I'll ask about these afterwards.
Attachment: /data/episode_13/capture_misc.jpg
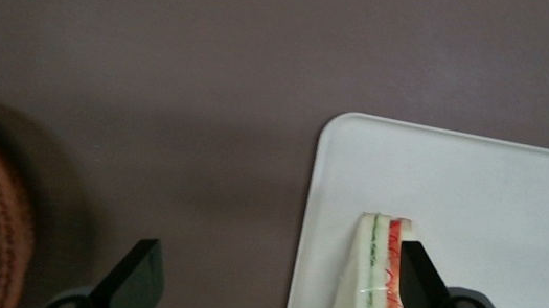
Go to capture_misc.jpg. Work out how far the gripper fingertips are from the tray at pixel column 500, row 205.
30.5 cm
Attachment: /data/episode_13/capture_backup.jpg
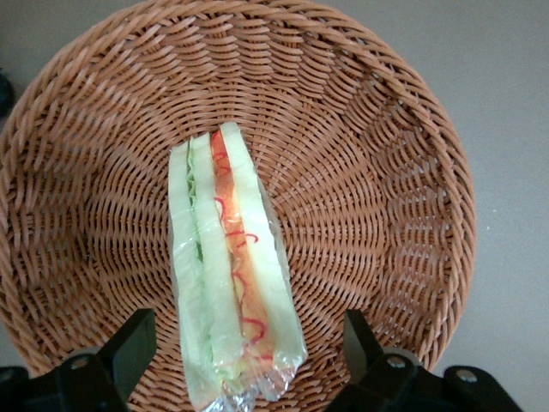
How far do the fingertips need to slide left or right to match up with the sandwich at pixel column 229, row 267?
left: 0.9 cm
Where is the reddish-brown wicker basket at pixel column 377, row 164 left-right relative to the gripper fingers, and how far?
right: 8.4 cm
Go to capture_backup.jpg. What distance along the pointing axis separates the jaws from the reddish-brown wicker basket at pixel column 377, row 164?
8.3 cm
